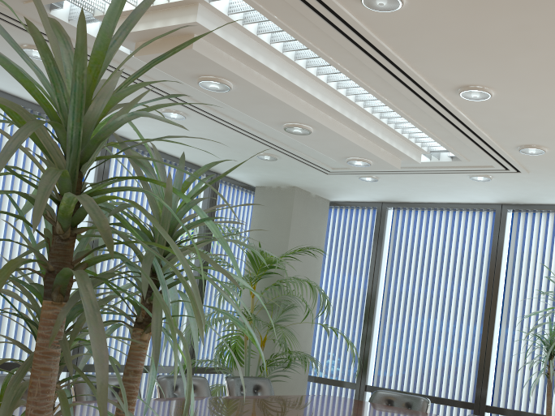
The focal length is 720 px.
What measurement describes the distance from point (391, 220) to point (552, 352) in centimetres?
285

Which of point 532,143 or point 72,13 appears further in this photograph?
point 532,143

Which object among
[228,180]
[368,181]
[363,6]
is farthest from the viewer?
[228,180]

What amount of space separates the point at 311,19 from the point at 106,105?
272 cm

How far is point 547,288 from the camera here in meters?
7.62

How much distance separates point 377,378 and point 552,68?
209 inches

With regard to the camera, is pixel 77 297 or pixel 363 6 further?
pixel 363 6

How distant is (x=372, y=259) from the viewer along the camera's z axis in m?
8.77

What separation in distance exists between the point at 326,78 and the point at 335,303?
15.5 feet

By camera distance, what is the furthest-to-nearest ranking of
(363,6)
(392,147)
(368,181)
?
(368,181) > (392,147) > (363,6)

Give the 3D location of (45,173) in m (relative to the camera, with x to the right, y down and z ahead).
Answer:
(-0.38, -0.05, 1.21)

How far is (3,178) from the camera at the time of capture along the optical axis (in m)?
6.43

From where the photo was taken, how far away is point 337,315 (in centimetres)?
900

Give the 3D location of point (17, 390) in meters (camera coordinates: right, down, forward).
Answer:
(-0.50, 0.35, 1.38)

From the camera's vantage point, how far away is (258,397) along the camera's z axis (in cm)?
601

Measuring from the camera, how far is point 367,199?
8.80 metres

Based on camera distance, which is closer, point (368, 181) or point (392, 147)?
point (392, 147)

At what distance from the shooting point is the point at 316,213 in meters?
8.99

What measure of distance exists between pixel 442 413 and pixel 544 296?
1765 millimetres

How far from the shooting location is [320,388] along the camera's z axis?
353 inches

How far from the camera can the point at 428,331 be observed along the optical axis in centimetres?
830

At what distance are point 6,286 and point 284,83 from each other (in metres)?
3.32

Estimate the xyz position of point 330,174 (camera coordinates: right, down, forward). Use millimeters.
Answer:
(566, -347, 7639)
